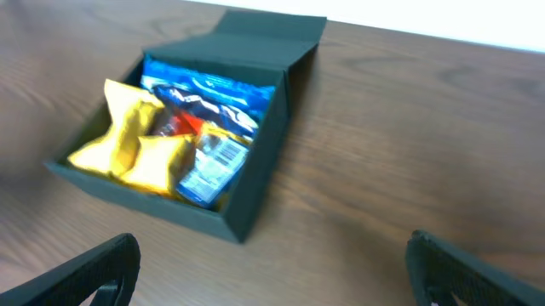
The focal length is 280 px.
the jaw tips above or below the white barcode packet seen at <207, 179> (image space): below
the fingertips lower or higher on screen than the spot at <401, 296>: higher
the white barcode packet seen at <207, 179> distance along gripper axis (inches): 6.0
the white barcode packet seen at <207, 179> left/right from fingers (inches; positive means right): -2.3
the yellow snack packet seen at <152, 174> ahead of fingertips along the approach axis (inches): 6.1
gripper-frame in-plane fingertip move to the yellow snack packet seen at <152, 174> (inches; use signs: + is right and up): [-4.4, -2.2]
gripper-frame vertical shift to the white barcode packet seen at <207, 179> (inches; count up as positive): -2.3
